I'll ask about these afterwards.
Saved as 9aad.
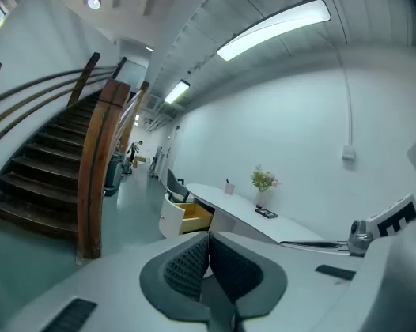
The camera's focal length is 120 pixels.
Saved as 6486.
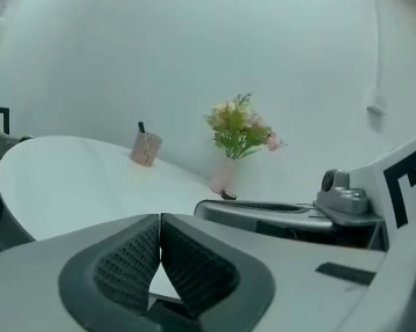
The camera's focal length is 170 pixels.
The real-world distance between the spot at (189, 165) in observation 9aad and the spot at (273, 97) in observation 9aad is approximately 178.5 cm.
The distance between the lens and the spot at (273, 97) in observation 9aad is 119.5 cm.
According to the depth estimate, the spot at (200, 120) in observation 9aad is 248.4 cm from the camera.
